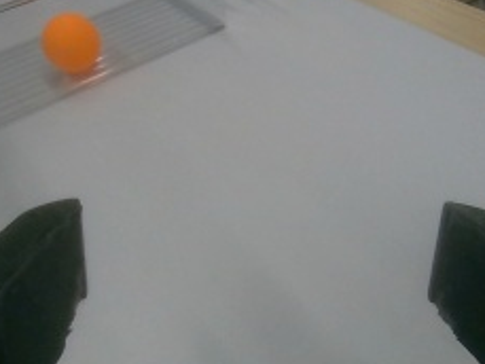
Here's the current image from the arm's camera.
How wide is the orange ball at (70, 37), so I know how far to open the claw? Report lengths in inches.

It's about 1.5 inches across.

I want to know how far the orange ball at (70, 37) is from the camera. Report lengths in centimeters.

Estimated at 30.1 centimeters.

